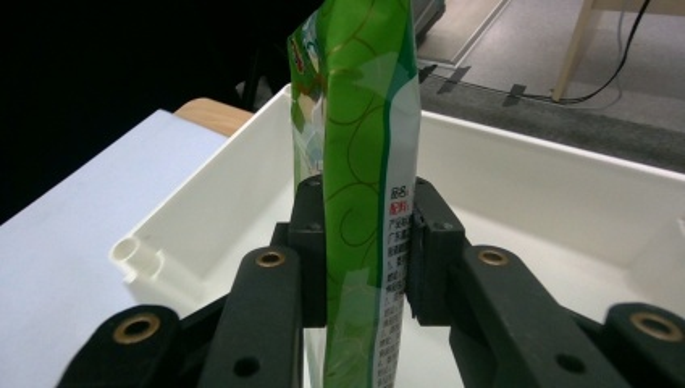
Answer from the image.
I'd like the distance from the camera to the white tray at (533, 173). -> 22.2 cm
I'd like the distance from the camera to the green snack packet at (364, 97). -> 6.5 cm
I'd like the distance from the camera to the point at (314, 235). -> 7.7 cm
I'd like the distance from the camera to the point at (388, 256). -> 7.9 cm
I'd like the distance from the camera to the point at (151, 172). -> 39.0 cm
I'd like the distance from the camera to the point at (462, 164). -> 25.0 cm
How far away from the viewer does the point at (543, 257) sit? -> 24.3 cm
